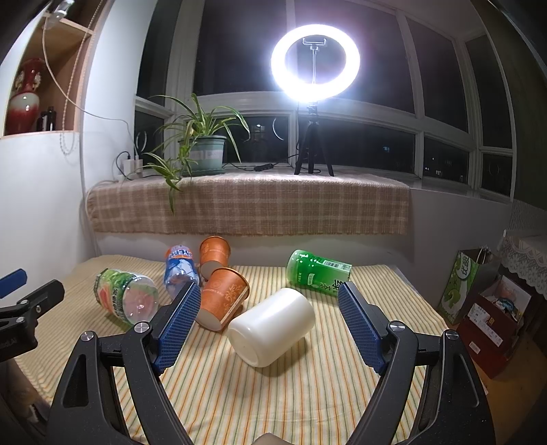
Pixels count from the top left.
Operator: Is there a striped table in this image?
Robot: yes
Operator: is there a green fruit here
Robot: no
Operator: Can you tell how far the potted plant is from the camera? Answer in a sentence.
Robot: It's 55.5cm away.
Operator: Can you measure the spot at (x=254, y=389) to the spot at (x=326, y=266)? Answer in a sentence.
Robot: That's roughly 23.9cm.
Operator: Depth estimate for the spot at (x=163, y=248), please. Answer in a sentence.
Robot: The depth is 51.2cm.
